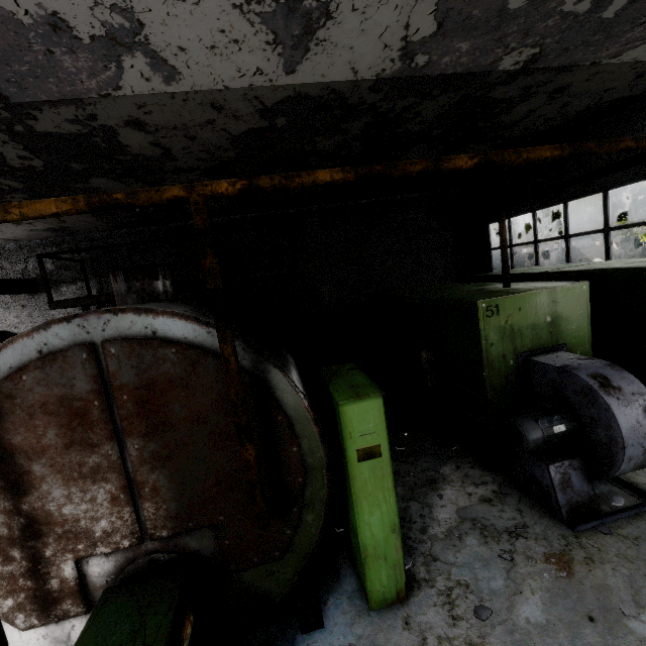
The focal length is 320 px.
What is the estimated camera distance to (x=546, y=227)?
2327 centimetres

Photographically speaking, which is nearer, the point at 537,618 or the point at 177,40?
the point at 537,618

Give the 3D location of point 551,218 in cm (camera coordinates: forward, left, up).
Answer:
(2181, -1544, 705)

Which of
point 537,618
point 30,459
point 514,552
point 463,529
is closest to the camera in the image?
point 30,459

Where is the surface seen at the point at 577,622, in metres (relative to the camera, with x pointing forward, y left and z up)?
(3.19, -2.52, -2.96)

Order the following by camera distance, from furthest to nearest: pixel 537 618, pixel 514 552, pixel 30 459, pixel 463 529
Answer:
pixel 463 529, pixel 514 552, pixel 537 618, pixel 30 459

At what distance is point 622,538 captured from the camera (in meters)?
3.99

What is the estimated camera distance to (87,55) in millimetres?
4059

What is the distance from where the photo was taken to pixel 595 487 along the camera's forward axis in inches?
192

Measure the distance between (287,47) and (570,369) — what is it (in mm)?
5966

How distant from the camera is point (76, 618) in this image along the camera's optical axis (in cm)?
306

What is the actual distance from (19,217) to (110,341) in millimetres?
1087

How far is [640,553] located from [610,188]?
979cm

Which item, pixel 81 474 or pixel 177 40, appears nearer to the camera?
pixel 81 474

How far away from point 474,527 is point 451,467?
4.56 feet

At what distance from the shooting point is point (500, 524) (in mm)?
4477

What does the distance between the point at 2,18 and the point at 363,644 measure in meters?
7.52

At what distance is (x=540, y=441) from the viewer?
14.5 ft

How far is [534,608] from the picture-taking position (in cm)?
338

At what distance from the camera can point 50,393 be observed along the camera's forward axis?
2770 mm

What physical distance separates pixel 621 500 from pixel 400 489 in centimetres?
304

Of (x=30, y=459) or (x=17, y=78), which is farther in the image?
(x=17, y=78)

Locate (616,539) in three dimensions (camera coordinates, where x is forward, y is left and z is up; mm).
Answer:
(3992, -3624, -2676)
